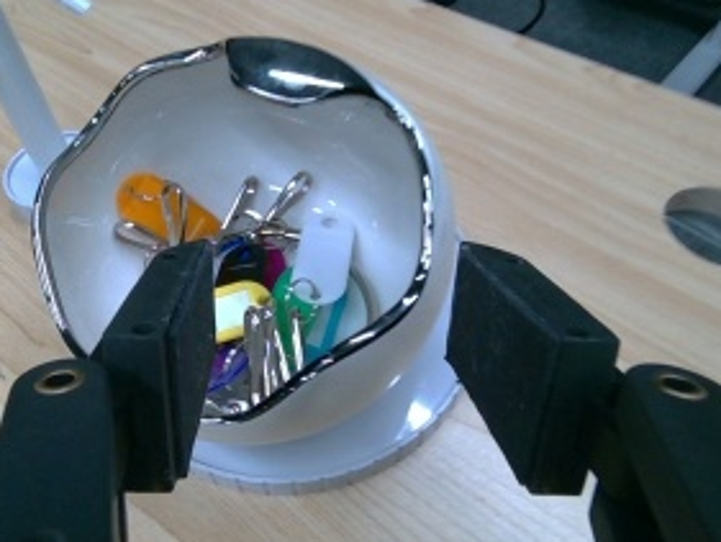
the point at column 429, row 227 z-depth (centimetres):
15
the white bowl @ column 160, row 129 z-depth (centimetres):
21
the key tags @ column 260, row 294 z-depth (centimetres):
20
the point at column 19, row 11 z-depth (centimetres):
39
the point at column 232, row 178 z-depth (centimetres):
24
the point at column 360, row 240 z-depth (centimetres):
23
